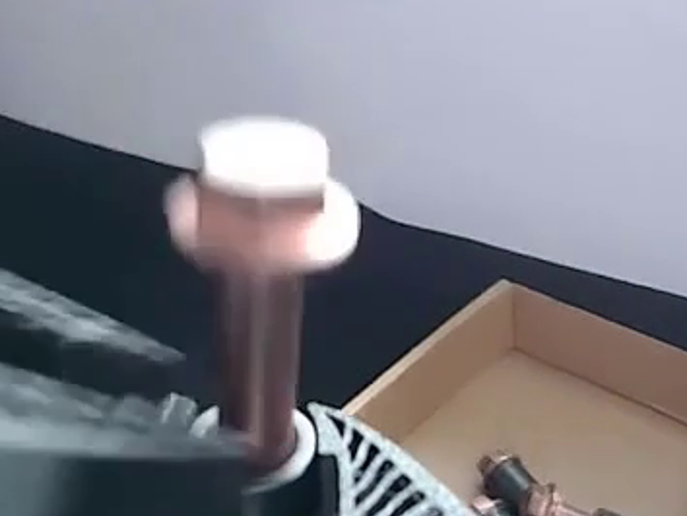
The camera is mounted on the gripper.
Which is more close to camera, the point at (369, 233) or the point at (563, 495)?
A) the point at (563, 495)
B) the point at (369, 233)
A
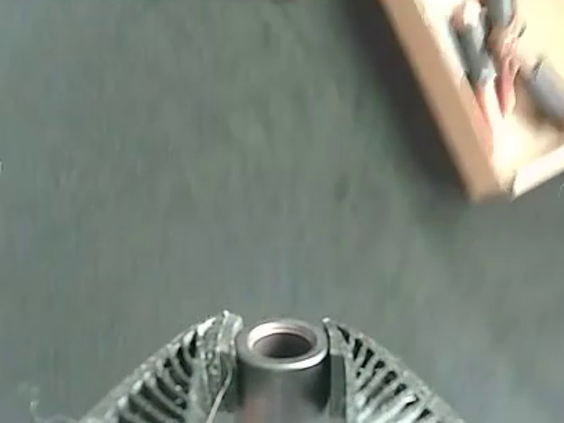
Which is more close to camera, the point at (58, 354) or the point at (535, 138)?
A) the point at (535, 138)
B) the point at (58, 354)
B
